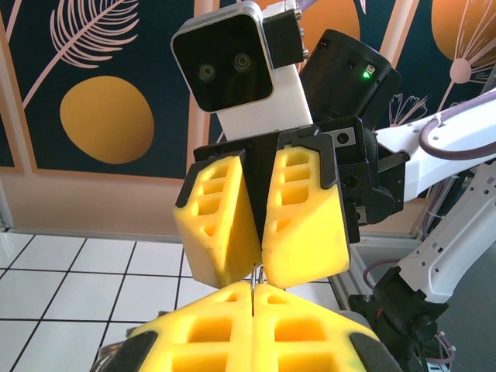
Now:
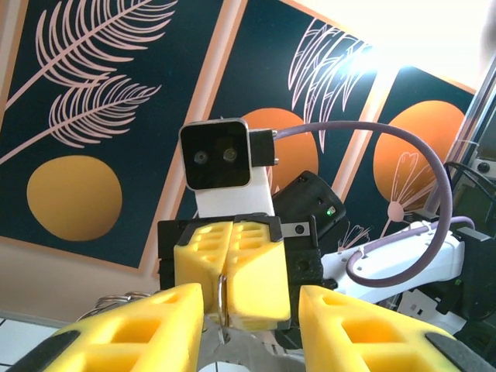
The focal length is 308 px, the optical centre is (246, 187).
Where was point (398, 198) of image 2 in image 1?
[464, 54]
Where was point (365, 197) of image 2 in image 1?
[420, 60]
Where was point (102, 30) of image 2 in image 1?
out of view
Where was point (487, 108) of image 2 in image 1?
out of view
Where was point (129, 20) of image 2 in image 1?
out of view
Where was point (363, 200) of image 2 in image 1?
[418, 64]
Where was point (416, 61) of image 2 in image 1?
out of view
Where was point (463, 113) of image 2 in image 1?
out of view
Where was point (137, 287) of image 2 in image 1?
hidden
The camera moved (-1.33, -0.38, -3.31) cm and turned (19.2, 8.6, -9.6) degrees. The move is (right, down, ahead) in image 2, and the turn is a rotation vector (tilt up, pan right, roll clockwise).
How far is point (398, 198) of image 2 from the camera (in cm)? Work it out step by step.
In image 1: (464, 54)
Lens distortion: small
Corrected for the turn = (464, 54) rotated by (-19.2, -8.6, 9.6) degrees = (399, 199)
Parallax in x = 399 - 398 = 1 px, too small to triangulate
Depth by eye ≈ 72.6 cm
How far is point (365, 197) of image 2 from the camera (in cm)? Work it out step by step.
In image 1: (420, 60)
Lens distortion: small
Corrected for the turn = (420, 60) rotated by (-19.2, -8.6, 9.6) degrees = (363, 197)
Parallax in x = 363 - 365 = -2 px, too small to triangulate
Depth by eye ≈ 71.0 cm
